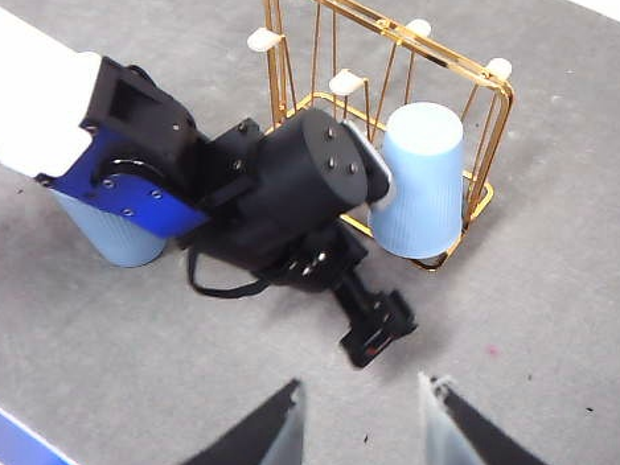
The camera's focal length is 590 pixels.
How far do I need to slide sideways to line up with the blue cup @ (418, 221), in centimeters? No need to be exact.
Right 4cm.
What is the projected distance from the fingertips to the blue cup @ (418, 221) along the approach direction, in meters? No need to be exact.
0.33m.
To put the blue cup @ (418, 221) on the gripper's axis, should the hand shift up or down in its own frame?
Down.
